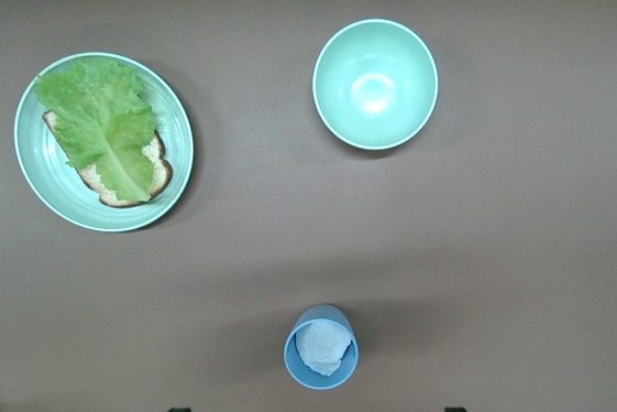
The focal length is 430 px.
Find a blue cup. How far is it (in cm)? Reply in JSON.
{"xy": [310, 378], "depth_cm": 48.4}
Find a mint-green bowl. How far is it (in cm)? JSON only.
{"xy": [376, 77], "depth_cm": 49.0}
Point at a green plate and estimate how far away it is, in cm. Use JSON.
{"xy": [55, 182], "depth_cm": 50.1}
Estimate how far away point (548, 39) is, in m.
0.502
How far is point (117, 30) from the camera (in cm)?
48.7
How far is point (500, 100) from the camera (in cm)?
51.2
